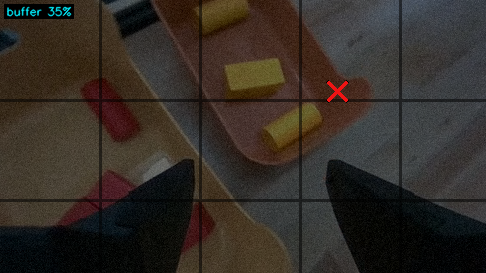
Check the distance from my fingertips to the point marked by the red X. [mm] 218
